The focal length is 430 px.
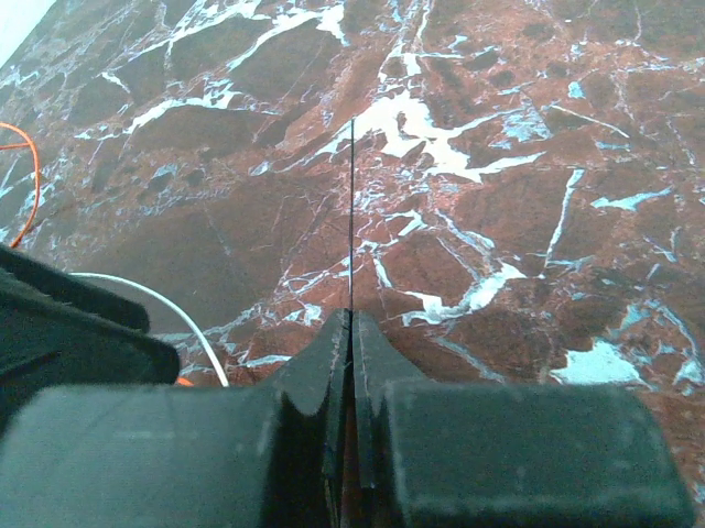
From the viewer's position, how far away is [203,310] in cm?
18.7

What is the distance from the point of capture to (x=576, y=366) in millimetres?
122

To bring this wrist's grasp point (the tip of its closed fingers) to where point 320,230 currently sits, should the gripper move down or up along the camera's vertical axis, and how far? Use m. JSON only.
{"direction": "up", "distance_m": 0.033}

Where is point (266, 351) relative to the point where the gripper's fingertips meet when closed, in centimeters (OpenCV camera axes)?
(-2.8, 1.4, 1.6)

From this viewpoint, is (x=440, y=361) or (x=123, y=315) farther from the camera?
(x=123, y=315)

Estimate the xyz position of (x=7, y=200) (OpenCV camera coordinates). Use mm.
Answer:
(-248, -47, 305)

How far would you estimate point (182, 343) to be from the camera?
18.3 centimetres

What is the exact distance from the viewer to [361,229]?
173 millimetres

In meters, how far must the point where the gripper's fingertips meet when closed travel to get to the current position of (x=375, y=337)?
0.037

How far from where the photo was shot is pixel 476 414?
32 mm

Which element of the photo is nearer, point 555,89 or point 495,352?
point 495,352

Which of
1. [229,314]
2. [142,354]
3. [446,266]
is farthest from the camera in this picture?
[229,314]

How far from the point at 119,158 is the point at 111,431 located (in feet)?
0.929

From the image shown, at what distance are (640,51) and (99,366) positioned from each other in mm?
210

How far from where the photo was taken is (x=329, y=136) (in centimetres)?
20.3

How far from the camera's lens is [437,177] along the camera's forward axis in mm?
170

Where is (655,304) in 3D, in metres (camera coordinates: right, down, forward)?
(0.085, 0.011, 0.122)

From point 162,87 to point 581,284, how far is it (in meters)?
0.283

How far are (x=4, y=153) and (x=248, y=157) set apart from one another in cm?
25.9

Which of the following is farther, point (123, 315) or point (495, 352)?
point (123, 315)

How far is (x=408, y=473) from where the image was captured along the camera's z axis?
30 millimetres

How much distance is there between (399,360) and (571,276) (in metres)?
0.071

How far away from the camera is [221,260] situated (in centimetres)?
19.6

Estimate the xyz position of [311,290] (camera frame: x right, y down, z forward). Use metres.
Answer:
(-0.017, 0.009, 0.169)

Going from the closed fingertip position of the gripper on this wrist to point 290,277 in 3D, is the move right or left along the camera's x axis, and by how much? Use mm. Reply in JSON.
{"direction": "left", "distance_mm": 21}

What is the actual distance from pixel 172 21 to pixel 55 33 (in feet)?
0.597

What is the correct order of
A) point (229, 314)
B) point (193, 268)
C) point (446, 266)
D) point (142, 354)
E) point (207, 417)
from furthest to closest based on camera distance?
point (193, 268) > point (229, 314) > point (446, 266) > point (142, 354) > point (207, 417)
